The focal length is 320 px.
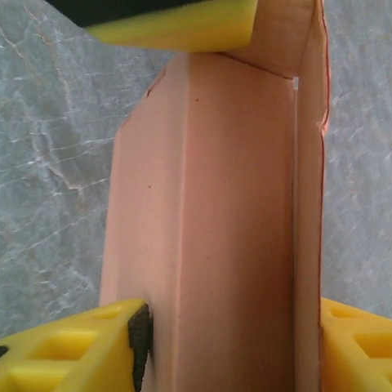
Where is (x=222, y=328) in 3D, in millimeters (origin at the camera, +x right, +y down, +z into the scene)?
(7, 33, 80)

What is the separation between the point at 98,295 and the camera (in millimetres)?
167

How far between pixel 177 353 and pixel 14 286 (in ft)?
0.359

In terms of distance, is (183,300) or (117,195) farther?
(117,195)

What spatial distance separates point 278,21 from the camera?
8.0 centimetres

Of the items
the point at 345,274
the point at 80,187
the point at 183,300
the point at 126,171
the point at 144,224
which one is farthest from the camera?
the point at 345,274

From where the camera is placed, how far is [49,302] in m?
0.158

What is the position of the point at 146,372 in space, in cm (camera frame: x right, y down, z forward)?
(-1.4, 5.1, 9.3)

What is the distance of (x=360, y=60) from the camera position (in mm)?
287

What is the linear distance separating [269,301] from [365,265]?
0.697ft

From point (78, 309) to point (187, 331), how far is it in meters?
0.105

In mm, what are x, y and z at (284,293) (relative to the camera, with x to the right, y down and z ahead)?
(24, 27, 87)

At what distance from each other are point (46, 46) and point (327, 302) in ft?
0.585

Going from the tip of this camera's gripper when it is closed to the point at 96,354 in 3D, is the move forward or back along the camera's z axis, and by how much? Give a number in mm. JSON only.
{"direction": "back", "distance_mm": 29}

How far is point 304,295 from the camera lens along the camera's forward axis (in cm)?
8.0

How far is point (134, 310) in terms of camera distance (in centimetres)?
8.4

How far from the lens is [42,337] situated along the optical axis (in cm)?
7.1

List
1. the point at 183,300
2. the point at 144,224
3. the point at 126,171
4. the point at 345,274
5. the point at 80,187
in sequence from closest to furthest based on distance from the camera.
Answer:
the point at 183,300, the point at 144,224, the point at 126,171, the point at 80,187, the point at 345,274

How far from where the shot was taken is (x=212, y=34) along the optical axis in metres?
0.066

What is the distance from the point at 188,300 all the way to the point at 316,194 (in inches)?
1.59

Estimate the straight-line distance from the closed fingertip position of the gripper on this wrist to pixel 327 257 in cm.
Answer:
17.3

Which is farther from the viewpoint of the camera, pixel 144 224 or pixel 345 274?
pixel 345 274

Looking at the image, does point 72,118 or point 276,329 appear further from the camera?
point 72,118

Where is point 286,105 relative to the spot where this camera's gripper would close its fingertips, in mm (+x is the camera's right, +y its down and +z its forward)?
(19, -62, 3)

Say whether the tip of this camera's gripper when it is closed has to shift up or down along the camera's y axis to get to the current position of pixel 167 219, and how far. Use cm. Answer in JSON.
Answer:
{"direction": "up", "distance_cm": 2.8}

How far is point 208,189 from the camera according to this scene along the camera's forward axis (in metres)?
0.084

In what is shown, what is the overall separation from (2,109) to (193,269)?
135mm
